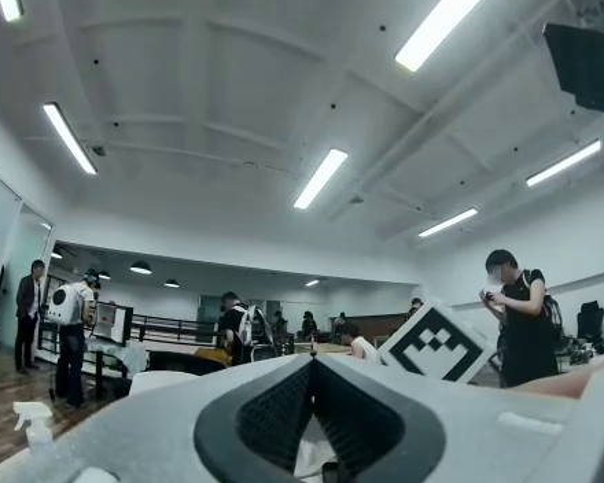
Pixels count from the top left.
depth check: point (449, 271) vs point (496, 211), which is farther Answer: point (449, 271)
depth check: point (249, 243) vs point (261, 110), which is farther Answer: point (249, 243)
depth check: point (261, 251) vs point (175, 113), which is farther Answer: point (261, 251)
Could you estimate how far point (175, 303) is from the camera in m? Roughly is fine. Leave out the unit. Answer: 4.7
